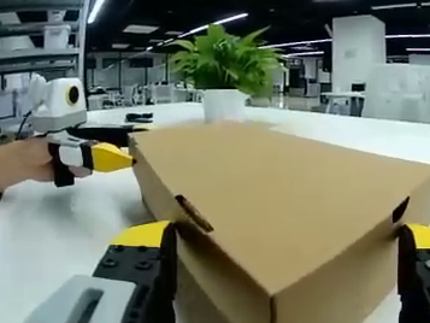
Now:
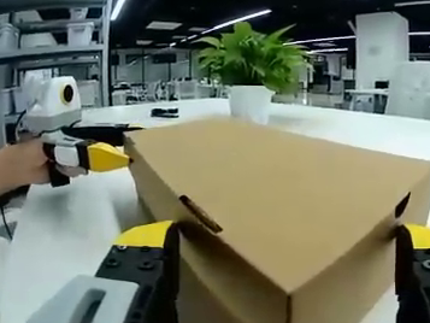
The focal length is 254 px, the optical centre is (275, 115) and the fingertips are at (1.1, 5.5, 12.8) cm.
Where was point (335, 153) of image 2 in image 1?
[329, 155]
